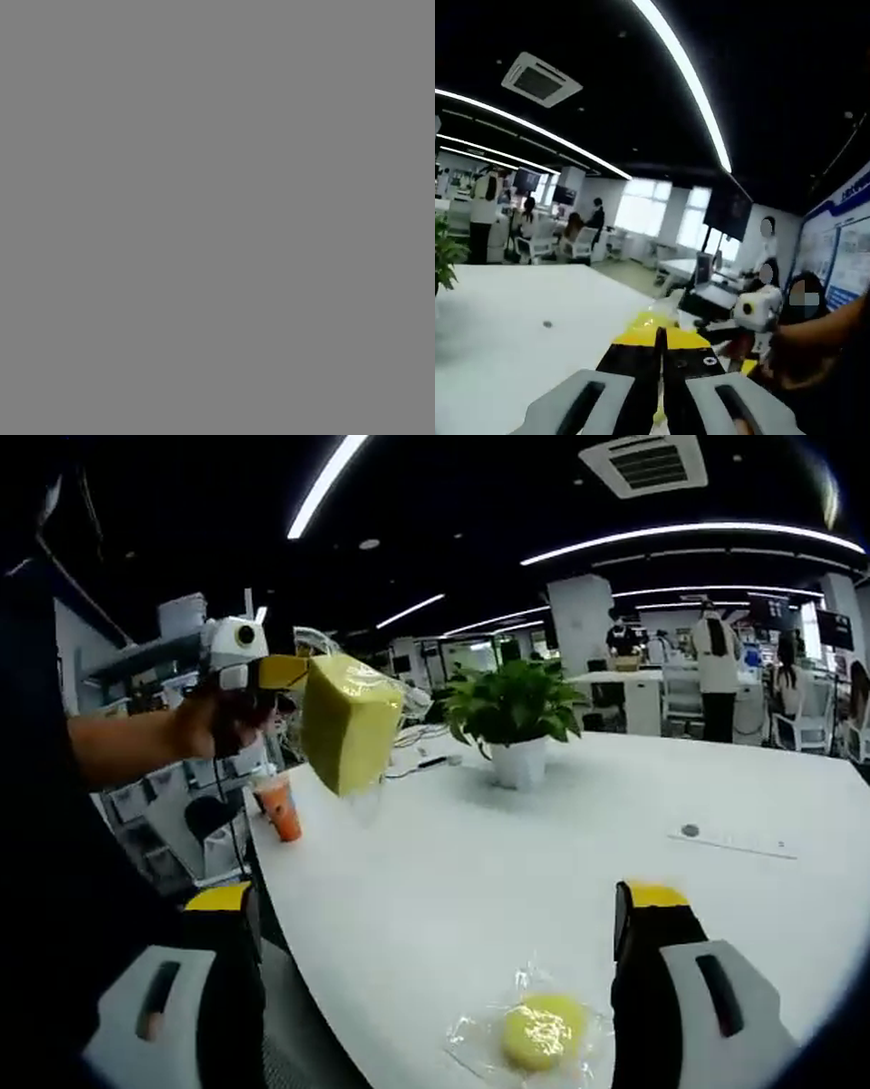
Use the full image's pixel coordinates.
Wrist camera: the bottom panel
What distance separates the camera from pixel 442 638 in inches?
203.98

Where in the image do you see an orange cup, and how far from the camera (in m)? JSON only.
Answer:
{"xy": [278, 807], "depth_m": 0.675}

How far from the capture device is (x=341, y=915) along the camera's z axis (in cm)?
43.3

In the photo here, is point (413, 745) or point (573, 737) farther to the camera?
point (413, 745)

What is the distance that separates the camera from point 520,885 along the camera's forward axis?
430mm

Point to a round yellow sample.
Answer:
(540,1031)

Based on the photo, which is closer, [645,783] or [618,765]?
[645,783]

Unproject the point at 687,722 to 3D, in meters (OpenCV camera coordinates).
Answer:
(2.462, -0.369, 2.158)

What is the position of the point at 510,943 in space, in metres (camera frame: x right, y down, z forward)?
(0.095, 0.232, 0.327)

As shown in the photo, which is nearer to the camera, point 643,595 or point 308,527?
point 308,527

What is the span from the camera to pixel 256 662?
0.697ft

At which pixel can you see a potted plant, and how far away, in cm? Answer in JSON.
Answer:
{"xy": [514, 710], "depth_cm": 64.1}

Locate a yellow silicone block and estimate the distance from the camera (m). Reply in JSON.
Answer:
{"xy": [349, 721], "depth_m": 0.172}

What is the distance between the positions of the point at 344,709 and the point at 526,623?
596.1 cm

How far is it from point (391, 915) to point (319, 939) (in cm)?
12.2

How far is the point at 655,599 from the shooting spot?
412.0 centimetres

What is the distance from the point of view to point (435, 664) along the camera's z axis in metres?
5.399

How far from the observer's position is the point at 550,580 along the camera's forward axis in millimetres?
4685

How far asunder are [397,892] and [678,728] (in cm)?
310.7

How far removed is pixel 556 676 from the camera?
68.1 centimetres

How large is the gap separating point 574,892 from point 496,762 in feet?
1.414
